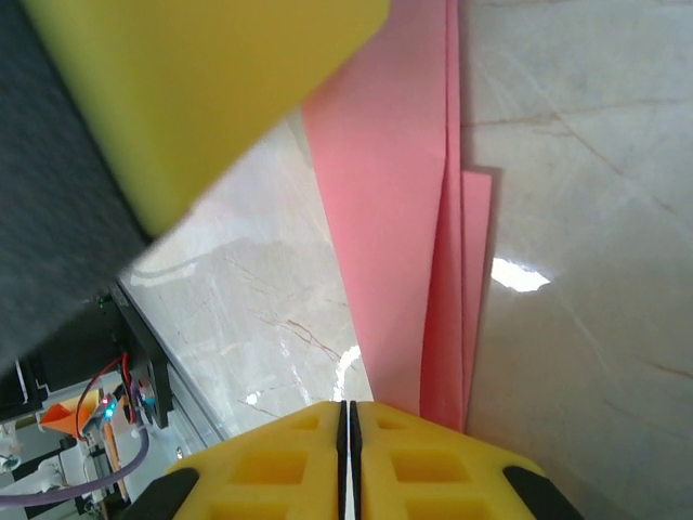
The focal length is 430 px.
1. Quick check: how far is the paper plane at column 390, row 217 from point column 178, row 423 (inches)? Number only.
11.0
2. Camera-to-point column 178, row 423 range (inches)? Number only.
11.8
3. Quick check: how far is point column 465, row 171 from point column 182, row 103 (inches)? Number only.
2.0
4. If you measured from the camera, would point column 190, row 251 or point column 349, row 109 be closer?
point column 349, row 109
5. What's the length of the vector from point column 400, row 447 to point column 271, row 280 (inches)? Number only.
3.1
